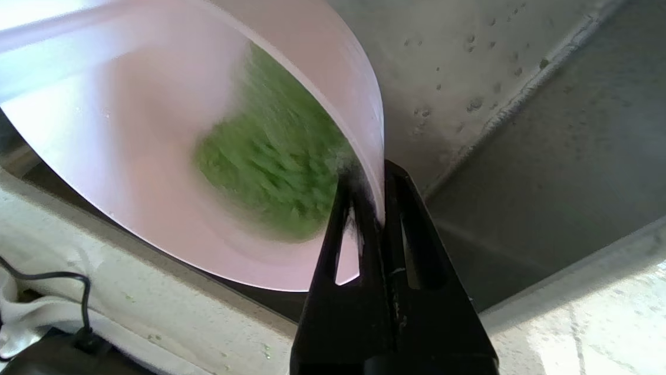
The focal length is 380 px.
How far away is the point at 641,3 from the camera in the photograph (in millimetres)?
254

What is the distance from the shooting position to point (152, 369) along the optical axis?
53.2 centimetres

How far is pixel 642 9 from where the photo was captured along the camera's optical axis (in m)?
0.252

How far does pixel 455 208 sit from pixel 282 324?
0.202 m

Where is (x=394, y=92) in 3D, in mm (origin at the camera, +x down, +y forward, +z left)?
(-95, 381, -62)

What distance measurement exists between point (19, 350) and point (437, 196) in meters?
0.615

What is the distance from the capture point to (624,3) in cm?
26.3

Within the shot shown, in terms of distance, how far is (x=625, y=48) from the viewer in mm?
255

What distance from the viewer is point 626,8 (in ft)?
0.859

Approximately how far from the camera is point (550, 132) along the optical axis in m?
0.292

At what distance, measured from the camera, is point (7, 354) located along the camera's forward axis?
542mm

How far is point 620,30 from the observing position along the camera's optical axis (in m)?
0.261

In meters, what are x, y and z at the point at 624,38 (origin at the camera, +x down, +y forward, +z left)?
(-0.103, 0.257, -0.201)

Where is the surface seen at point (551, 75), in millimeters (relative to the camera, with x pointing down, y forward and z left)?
(-93, 309, -180)
